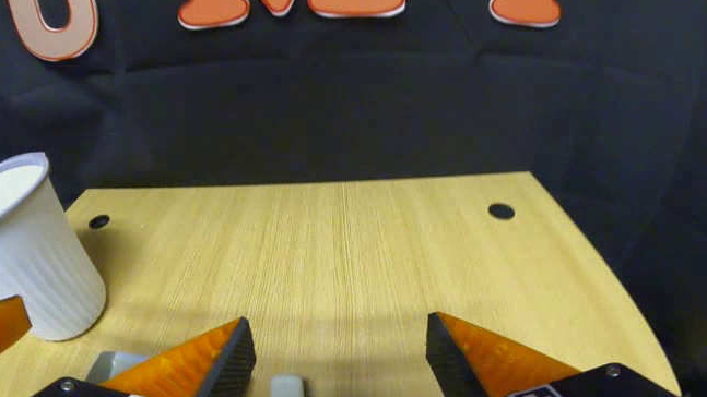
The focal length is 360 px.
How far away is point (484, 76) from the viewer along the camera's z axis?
48.8 centimetres

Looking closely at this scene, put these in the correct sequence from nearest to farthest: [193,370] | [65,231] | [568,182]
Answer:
[193,370] → [65,231] → [568,182]

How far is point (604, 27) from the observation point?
1.377 feet

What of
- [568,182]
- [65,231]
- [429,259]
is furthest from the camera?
[568,182]

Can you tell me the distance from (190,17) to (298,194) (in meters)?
0.353

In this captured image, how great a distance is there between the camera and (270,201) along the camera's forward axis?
546mm

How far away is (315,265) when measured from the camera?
0.432 meters

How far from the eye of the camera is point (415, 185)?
1.948 ft

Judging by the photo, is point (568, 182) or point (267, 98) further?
point (568, 182)

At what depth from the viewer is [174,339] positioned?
321 mm

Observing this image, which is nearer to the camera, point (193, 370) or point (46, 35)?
point (193, 370)

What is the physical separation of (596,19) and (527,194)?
37.9cm

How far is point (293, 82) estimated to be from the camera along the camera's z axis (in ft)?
1.553

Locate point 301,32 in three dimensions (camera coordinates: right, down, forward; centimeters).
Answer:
(-6.8, -25.4, 41.8)

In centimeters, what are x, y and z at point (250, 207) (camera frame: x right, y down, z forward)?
(-16.0, 1.8, 53.1)

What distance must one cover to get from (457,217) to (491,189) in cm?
11.9

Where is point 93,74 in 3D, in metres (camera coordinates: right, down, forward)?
(-0.417, -0.219, 0.414)

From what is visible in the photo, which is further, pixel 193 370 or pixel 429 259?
pixel 429 259

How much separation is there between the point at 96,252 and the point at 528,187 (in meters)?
0.737

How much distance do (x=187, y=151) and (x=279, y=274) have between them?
0.980 ft

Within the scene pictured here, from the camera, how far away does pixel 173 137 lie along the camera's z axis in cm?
51.7

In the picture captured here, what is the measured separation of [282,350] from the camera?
32.5 cm

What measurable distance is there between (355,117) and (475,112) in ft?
0.655
